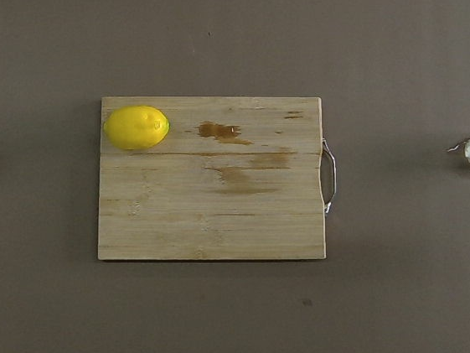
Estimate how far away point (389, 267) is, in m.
0.859
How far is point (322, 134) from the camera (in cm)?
87.9
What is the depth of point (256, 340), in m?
0.845
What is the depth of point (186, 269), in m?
0.853
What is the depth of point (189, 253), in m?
0.846
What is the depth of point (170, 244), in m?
0.843
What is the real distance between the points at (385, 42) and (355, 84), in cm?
8.4
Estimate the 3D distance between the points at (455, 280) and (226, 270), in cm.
34.1
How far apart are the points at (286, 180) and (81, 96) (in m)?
0.340
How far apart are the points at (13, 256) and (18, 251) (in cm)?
1.0
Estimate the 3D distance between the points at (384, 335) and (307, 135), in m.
0.316
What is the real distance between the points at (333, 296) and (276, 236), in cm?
12.4
